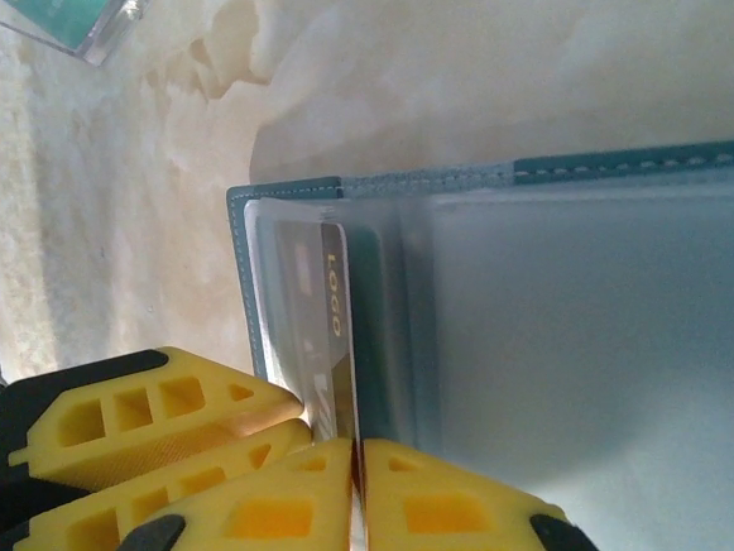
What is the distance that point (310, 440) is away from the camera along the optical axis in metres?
0.124

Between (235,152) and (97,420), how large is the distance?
0.089 metres

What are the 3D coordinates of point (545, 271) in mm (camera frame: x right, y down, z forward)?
(31, -1, 87)

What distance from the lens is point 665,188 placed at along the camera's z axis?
74 millimetres

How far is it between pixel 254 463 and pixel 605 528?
0.242ft

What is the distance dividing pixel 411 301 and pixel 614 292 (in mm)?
42

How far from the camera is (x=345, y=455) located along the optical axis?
0.081m

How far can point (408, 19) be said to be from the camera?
10.7 centimetres

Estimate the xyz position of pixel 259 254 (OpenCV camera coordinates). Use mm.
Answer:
(-33, -6, 150)

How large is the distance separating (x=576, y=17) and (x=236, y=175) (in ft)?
0.363

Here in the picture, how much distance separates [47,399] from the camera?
0.118 m

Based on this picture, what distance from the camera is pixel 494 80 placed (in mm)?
96

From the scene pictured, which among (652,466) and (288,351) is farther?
(288,351)

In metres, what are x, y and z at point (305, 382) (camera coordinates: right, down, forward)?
(-0.016, 0.028, 0.131)

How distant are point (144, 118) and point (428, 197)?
0.491 feet

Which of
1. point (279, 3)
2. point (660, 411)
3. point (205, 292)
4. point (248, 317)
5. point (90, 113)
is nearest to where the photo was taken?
point (660, 411)

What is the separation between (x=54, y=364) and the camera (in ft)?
1.235

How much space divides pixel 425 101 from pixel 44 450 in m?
0.114

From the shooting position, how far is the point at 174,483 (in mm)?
108

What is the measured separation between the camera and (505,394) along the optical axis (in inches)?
3.81

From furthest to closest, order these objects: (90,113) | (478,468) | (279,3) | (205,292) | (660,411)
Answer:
1. (90,113)
2. (205,292)
3. (279,3)
4. (478,468)
5. (660,411)

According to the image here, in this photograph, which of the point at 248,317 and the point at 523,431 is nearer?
the point at 523,431

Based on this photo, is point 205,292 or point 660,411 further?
point 205,292
